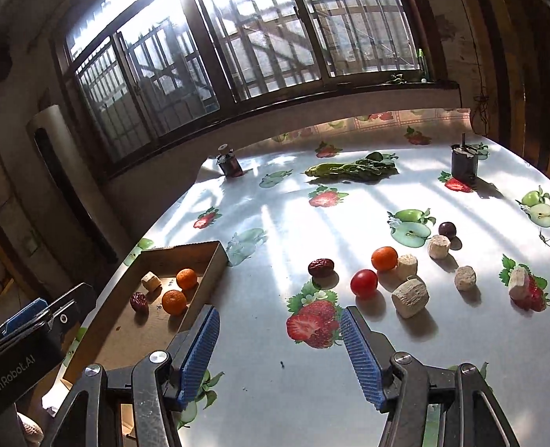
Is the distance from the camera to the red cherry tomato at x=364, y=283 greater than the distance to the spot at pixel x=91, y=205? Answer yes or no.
No

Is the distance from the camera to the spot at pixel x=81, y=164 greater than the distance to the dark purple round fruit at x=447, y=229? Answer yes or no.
Yes

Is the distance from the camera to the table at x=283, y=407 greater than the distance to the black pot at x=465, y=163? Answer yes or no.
No

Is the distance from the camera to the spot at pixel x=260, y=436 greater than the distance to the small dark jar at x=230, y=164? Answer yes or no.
No

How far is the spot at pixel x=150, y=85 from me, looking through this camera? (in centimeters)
Relative to the camera, the spot at pixel x=150, y=85 sits at a depth of 135.2 centimeters.

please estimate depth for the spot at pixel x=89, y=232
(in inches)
The range from the camera to the spot at pixel x=89, y=232 is 59.7 inches.

